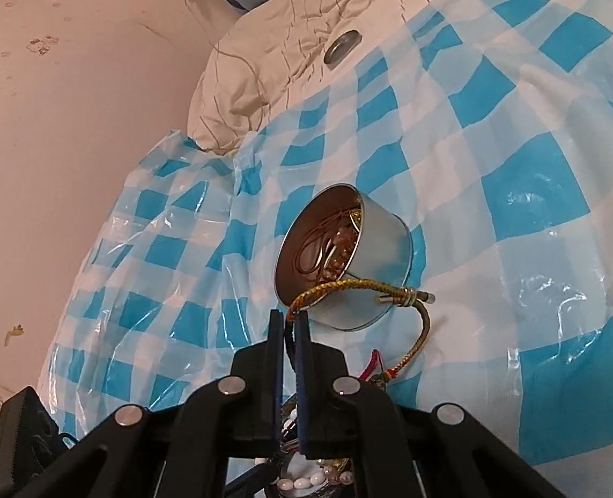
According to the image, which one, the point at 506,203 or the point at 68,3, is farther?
the point at 68,3

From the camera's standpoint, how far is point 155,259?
484 mm

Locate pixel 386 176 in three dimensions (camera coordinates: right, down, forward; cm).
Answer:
(7.0, -6.2, 27.5)

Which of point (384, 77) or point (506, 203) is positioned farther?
point (384, 77)

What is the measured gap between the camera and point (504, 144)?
0.570 feet

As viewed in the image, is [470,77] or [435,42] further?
[435,42]

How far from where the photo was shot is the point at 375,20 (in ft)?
1.781

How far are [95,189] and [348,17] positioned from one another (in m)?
0.812

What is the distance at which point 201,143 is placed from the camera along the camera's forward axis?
0.764m

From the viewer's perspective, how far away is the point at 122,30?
3.045 ft

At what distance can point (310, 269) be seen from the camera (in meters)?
0.275

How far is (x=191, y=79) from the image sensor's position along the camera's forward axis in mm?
1086

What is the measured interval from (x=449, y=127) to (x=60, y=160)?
0.965 m

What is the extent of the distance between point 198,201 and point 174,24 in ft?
3.303

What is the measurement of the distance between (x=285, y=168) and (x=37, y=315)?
716mm

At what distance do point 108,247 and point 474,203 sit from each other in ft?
1.963

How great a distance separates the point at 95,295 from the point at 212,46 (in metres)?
1.091

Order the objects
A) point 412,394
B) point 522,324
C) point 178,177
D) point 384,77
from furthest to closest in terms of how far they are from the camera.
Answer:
1. point 178,177
2. point 384,77
3. point 412,394
4. point 522,324

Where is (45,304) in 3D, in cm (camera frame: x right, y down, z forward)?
(-64.6, 14.4, 62.4)

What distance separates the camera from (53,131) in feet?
2.368

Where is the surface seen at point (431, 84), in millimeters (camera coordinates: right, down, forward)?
(122, -157, 274)

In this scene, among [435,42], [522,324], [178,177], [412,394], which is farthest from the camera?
[178,177]

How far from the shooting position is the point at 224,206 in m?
0.528
